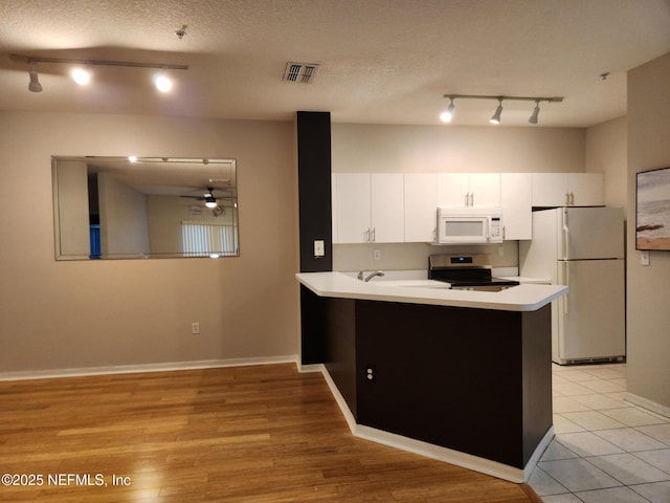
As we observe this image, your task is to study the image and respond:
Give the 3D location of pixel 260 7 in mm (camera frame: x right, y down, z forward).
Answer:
(-390, -1267, 2389)

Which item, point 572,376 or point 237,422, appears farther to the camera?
point 572,376

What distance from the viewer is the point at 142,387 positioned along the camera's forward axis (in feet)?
13.5

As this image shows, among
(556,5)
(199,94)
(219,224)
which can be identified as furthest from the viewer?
(219,224)

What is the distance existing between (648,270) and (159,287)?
168 inches

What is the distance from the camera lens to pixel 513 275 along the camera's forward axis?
17.3 ft

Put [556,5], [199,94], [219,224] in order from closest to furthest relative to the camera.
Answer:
[556,5] < [199,94] < [219,224]

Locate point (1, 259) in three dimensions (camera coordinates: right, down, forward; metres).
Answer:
(-3.14, 0.07, 4.33)

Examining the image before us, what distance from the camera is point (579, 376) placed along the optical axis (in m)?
4.25

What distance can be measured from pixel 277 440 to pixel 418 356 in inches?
42.9

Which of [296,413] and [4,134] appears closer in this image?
[296,413]

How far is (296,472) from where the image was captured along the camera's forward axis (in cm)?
259

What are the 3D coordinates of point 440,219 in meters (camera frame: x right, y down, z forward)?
(1.09, -0.33, 4.75)

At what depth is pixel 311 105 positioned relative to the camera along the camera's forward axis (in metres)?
4.14

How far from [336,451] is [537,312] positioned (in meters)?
1.45

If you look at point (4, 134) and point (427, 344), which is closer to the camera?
point (427, 344)

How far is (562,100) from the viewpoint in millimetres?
4133

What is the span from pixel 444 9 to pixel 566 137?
351cm

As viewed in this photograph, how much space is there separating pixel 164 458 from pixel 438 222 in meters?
3.31

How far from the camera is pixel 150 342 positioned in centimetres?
461

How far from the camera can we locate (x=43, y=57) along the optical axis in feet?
9.80

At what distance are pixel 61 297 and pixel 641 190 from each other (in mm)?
5095

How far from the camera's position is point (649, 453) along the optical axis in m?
2.77
